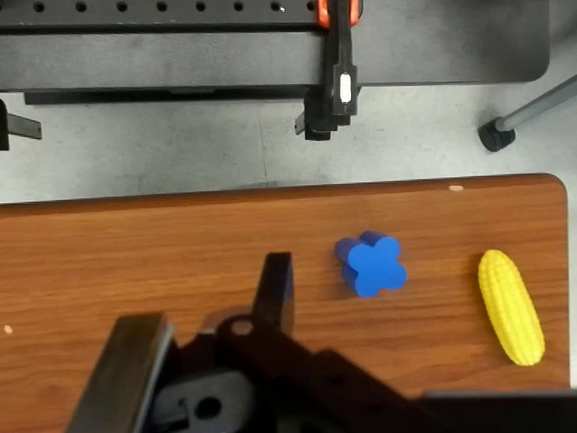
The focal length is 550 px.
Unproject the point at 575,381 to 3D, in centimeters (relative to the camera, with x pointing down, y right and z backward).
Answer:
(36.3, 63.1, -114.7)

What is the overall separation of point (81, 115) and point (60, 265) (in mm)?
788

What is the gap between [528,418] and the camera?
0.087m

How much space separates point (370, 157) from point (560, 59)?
1.530ft

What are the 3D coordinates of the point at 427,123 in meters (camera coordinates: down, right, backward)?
(-0.193, 0.287, -1.110)

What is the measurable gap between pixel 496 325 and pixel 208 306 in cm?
20.3

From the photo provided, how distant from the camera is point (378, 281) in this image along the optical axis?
1.156ft

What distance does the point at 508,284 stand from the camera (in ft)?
1.210

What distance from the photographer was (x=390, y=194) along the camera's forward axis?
39.5 cm

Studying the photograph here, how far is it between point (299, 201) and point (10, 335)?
0.206 metres

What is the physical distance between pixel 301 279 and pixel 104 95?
2.614 feet

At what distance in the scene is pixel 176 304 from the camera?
1.257 ft

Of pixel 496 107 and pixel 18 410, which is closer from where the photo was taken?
pixel 18 410

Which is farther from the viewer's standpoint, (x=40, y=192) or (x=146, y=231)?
(x=40, y=192)

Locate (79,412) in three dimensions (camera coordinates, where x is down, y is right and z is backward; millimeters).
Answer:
(32, -34, -93)

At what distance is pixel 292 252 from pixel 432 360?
133 mm

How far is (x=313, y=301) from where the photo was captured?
39.2 cm

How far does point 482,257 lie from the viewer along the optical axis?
0.383m

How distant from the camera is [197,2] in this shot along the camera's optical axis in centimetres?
37.3

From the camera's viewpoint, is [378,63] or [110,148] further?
[110,148]

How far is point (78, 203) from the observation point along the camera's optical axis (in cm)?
38.3
